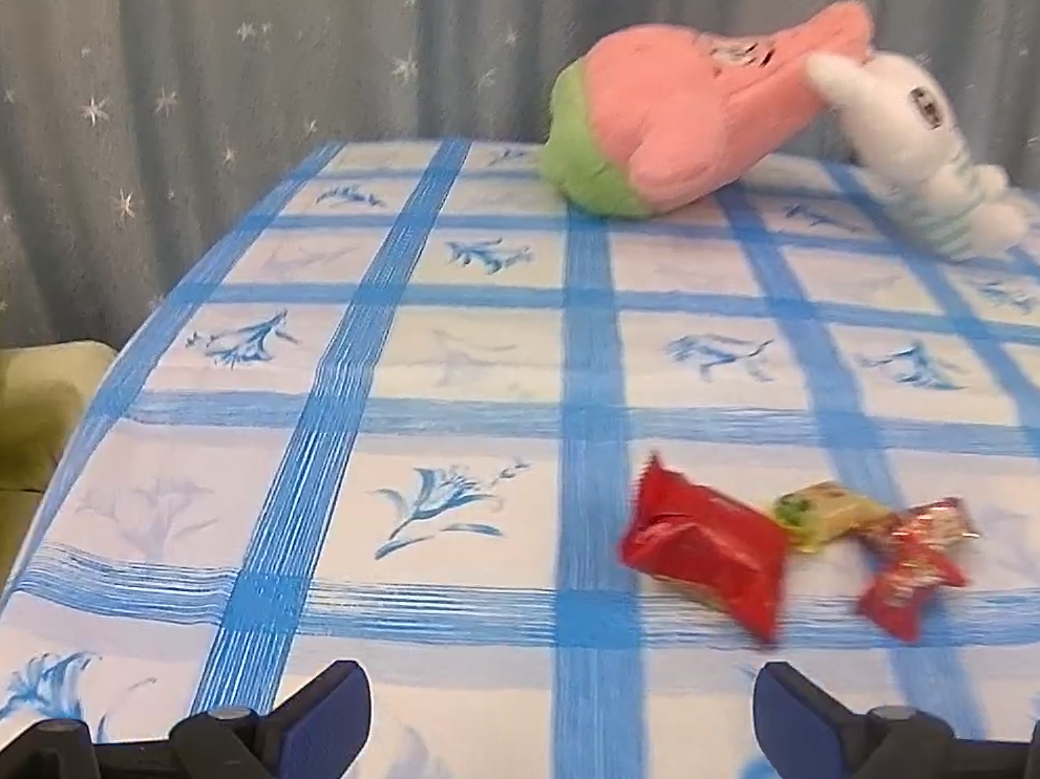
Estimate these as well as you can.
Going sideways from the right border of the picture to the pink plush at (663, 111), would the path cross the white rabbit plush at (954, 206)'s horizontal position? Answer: yes
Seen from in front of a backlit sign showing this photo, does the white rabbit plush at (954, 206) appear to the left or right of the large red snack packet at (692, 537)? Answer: right
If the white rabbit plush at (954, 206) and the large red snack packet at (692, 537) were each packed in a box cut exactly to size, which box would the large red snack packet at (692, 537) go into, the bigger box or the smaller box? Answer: the smaller box
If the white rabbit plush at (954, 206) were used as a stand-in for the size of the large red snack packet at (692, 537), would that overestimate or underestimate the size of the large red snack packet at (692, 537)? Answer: overestimate
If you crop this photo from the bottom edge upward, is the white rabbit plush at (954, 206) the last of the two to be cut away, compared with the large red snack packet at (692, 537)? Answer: yes
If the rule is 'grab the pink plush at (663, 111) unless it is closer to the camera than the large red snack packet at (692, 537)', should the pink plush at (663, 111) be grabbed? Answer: yes
